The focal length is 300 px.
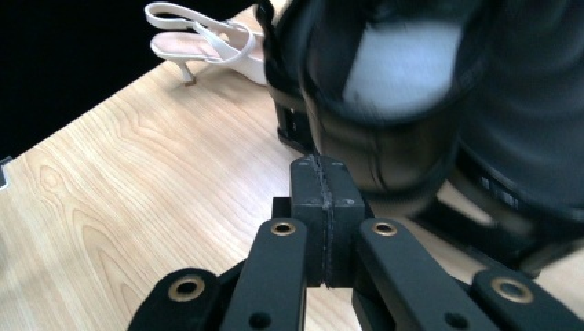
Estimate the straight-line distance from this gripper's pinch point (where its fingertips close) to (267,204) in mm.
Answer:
196

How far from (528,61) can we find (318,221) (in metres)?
0.202

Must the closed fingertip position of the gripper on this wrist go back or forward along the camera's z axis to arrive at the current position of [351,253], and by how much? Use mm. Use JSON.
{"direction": "back", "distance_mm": 31}

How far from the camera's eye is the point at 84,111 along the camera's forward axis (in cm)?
48.2

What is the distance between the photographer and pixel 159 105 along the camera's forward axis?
0.412 m

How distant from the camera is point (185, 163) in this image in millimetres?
348

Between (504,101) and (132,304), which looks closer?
(504,101)

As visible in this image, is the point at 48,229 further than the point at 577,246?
Yes

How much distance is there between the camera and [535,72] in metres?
0.192

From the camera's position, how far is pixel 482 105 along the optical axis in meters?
0.198

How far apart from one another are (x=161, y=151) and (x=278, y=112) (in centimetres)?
15.7

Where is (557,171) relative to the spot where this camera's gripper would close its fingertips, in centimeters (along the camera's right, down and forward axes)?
(14.5, -0.3, 6.0)

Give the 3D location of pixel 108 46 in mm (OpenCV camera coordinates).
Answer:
(-308, -200, 500)

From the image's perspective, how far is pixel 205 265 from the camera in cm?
27.7

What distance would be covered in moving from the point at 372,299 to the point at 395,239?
0.016 metres

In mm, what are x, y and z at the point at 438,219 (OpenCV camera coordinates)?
(129, 48, 260)

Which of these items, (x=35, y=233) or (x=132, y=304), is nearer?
(x=132, y=304)

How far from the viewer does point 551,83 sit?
7.40 inches

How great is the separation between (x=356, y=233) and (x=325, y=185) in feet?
0.062

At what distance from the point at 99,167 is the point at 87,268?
0.126 meters

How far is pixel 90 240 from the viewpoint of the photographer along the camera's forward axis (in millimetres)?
307

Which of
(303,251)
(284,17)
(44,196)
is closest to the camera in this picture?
(303,251)

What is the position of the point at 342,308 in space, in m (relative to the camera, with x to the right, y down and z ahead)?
(0.041, 0.116, 0.241)

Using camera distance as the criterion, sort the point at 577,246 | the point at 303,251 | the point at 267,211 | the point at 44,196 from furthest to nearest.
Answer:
the point at 44,196, the point at 267,211, the point at 577,246, the point at 303,251

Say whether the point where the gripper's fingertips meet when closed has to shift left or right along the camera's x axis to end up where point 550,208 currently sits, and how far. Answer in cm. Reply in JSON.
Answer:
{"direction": "right", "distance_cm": 13.0}

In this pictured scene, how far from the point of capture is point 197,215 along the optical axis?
1.007 ft

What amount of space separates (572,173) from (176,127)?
0.378 meters
